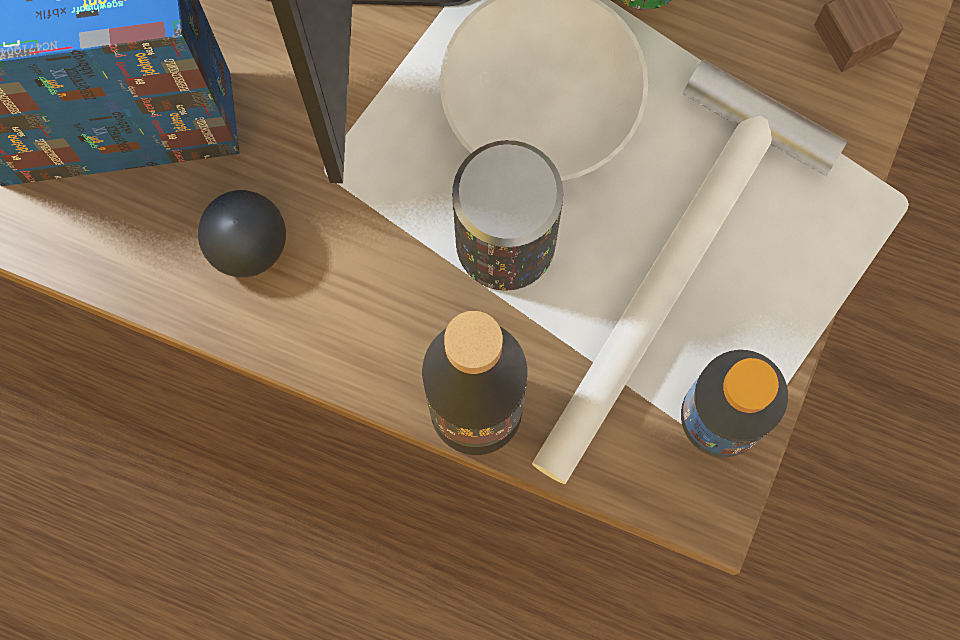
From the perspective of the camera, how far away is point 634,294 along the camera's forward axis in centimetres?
107.8

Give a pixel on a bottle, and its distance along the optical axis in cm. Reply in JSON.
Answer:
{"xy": [734, 403], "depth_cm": 94.4}

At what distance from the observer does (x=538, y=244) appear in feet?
3.22

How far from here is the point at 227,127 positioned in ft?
3.45

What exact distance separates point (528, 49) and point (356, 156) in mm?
138

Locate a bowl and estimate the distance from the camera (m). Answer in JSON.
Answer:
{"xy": [546, 80], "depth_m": 1.106}

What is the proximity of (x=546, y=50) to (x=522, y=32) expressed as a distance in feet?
0.07

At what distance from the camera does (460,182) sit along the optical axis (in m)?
0.97

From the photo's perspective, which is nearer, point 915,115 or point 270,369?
point 270,369

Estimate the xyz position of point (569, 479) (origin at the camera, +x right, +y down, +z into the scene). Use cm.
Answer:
(5.8, 10.3, 105.4)

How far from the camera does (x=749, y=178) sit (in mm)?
1080

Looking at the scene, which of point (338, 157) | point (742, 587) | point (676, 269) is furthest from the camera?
point (742, 587)

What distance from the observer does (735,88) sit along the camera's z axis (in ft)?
3.54

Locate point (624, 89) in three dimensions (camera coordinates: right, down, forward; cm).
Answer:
(9.6, -15.4, 109.1)

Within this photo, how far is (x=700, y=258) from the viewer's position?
1067mm

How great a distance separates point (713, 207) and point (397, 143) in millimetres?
216

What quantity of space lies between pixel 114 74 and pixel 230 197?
13.5 cm

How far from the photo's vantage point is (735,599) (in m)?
1.64

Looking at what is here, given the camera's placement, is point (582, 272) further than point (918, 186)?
No
